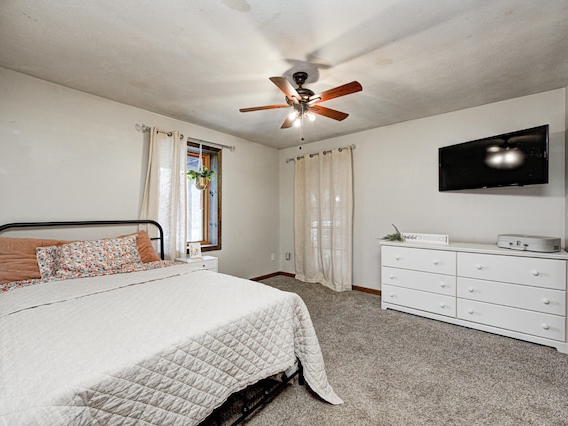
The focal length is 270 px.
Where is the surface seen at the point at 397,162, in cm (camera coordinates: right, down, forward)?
(158, -70, 380)

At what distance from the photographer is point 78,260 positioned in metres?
2.24

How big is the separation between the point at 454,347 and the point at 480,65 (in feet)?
7.94

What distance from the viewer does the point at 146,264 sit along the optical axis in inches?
102

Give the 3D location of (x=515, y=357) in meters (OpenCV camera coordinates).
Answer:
(1.88, 1.18, 2.25)

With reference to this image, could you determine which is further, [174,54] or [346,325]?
[346,325]

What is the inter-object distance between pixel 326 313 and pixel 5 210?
3.27 metres

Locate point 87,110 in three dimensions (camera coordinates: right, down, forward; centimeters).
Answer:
(-204, -106, 270)

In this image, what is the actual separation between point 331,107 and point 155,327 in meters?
2.82

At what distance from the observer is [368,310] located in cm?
330

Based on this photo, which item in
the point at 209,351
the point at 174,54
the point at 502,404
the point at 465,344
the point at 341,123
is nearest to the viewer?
the point at 209,351

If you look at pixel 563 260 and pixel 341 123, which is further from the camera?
pixel 341 123

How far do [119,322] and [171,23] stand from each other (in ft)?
6.00

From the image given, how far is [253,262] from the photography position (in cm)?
459

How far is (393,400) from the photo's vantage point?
1.72 meters

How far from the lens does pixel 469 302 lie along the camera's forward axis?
9.16 ft

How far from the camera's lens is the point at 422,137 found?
358cm

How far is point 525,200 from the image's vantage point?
2.96m

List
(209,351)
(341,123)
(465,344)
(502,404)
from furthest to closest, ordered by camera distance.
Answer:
(341,123) → (465,344) → (502,404) → (209,351)

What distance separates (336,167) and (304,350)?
306cm

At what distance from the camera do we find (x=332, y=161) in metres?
4.33

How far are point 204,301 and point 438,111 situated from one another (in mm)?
3427

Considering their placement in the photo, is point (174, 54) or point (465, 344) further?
point (465, 344)
